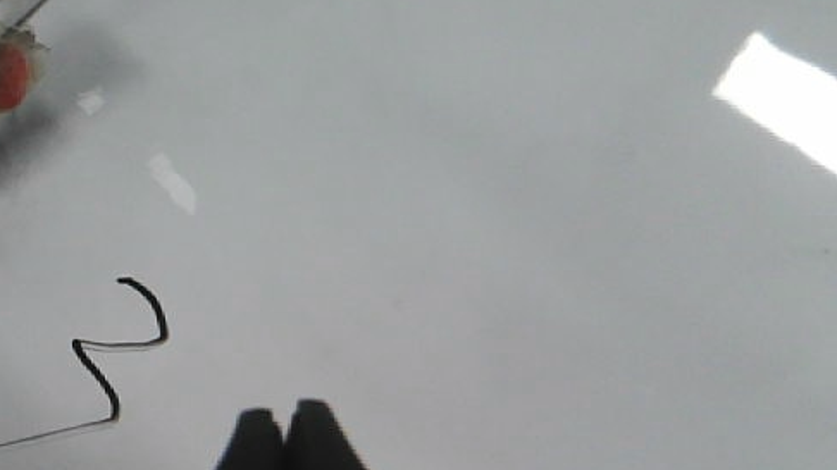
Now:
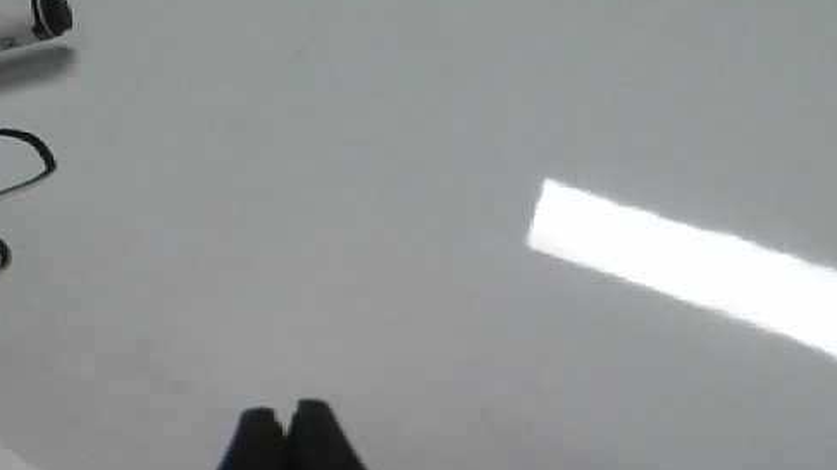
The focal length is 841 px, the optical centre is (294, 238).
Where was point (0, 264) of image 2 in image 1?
[112, 416]
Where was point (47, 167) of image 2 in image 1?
[160, 334]
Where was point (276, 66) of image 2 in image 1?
[372, 306]
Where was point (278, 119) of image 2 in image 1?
[361, 366]
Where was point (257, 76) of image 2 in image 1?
[353, 311]
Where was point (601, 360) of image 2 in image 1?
out of view
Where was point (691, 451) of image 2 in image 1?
out of view
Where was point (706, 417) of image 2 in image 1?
out of view
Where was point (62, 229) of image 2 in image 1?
[164, 402]
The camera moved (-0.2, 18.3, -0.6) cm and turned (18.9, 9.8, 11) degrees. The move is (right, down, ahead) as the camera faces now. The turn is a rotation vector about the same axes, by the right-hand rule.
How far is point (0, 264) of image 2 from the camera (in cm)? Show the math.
Same point in image 1: (112, 416)
Lens distortion: small
With the camera's turn undone = (112, 416) rotated by (-18.9, -9.8, -11) degrees = (-11, 816)
Shift in y = 816 - 264 = 552 px
Pixels from centre = 816 - 238 = 578 px
Depth = (focal length * move down - pixels from centre * move ahead) / shift = (841 * 18.3 - 578 * (-0.6)) / 552 = (15390.3 - (-346.8)) / 552 = 15737.1 / 552 = 28.5 cm
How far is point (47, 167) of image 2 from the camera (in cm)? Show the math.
Same point in image 1: (160, 334)
Lens distortion: small
With the camera's turn undone = (160, 334) rotated by (-18.9, -9.8, -11) degrees = (37, 692)
Shift in y = 692 - 167 = 525 px
Pixels from centre = 692 - 238 = 454 px
Depth = (focal length * move down - pixels from centre * move ahead) / shift = (841 * 18.3 - 454 * (-0.6)) / 525 = (15390.3 - (-272.4)) / 525 = 15662.7 / 525 = 29.8 cm
